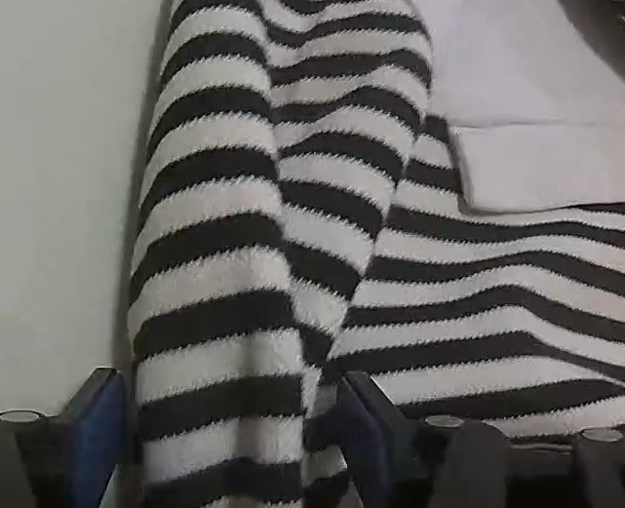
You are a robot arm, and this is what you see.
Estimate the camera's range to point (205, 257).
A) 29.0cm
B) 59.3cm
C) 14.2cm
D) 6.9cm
C
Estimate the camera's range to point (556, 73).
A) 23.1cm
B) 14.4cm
A
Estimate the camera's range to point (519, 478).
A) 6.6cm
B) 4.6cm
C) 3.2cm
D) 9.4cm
D
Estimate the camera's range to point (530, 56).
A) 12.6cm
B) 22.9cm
B
